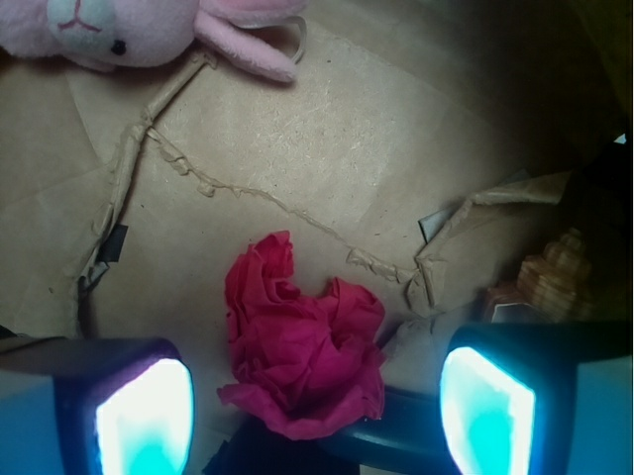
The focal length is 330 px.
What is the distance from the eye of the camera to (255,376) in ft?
0.277

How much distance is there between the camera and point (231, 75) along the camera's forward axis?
4.17 inches

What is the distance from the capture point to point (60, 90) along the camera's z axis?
100 mm

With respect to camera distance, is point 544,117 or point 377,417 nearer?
point 377,417

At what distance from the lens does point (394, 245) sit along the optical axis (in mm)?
121

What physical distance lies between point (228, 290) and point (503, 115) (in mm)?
115

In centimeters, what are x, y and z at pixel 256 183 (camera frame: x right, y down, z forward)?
(-1.6, -2.0, 11.2)

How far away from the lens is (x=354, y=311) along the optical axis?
0.350 feet

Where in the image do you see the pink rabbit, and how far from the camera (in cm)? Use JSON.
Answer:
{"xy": [149, 30], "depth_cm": 7.7}

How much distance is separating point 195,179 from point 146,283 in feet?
0.131

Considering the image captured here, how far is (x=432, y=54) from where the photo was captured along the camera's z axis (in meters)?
0.108

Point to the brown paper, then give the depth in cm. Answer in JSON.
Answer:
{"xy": [327, 129], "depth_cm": 11.2}

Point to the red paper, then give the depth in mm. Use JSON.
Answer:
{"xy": [302, 345], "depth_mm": 84}

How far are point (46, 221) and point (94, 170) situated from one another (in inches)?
0.95

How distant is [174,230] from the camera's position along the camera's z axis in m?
0.111

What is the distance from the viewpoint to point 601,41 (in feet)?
0.235

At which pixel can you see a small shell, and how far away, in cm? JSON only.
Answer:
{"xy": [557, 277], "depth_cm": 9.9}

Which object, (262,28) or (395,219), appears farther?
(395,219)

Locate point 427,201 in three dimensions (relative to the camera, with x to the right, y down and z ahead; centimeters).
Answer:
(4.6, -1.5, 11.9)

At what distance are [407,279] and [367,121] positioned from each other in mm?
59
